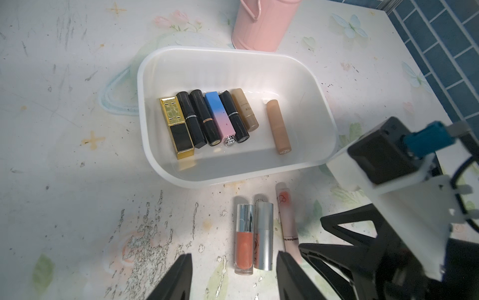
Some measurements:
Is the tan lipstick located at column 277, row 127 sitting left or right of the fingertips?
right
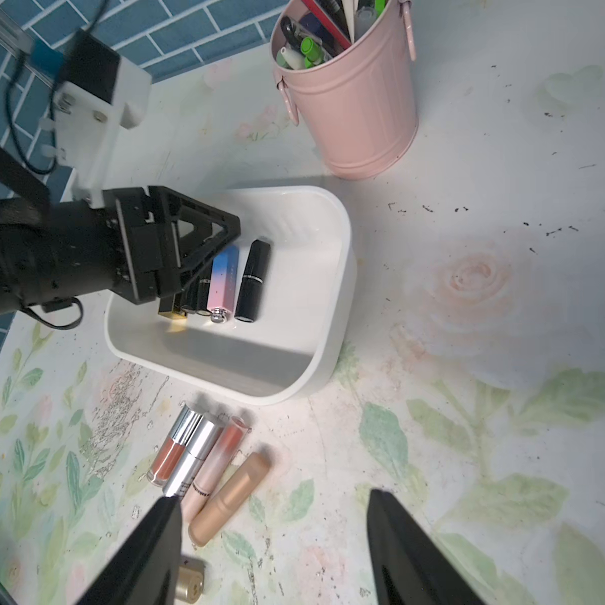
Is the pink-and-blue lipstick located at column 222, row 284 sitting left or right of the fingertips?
left
